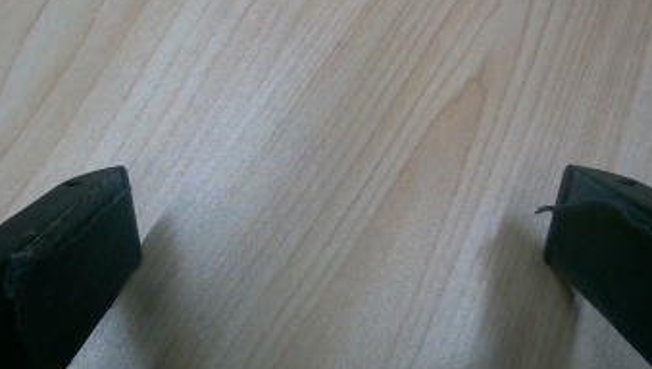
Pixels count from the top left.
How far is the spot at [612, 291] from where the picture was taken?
It's 72 mm away.
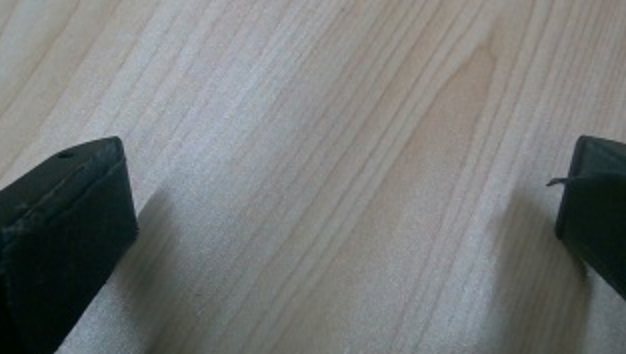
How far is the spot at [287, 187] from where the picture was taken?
It's 99 mm away.
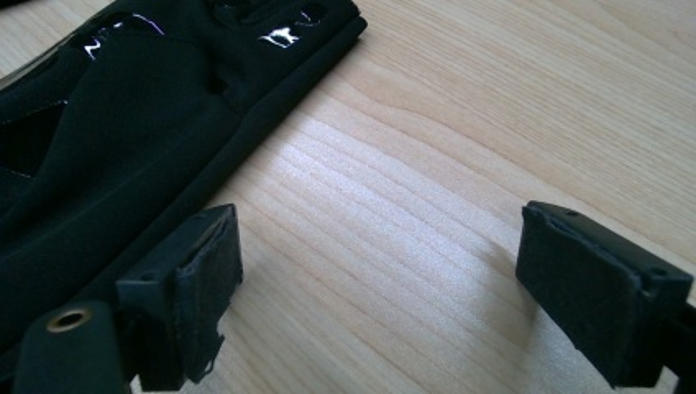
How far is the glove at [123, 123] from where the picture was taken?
It's 113 mm away.
